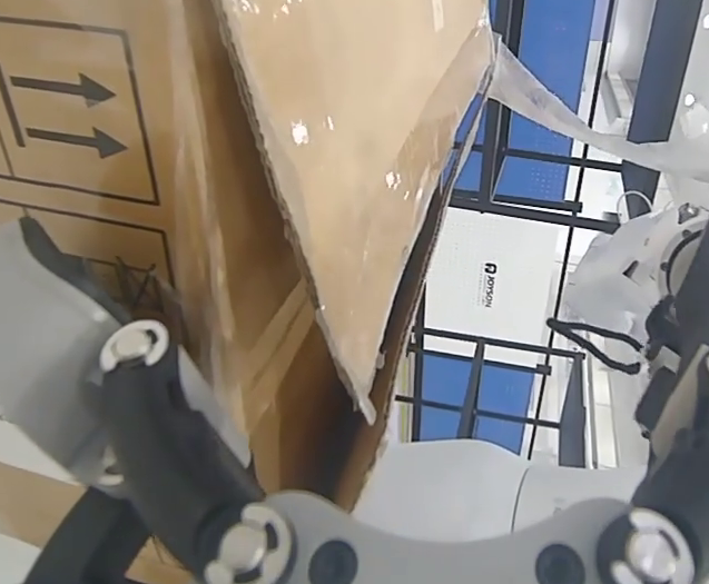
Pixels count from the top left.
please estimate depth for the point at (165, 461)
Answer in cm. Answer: 7.4 cm
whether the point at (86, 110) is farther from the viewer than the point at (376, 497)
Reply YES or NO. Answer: NO
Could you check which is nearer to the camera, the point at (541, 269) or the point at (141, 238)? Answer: The point at (141, 238)
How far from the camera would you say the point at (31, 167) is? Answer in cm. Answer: 10.9 cm
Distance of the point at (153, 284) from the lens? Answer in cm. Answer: 11.9 cm
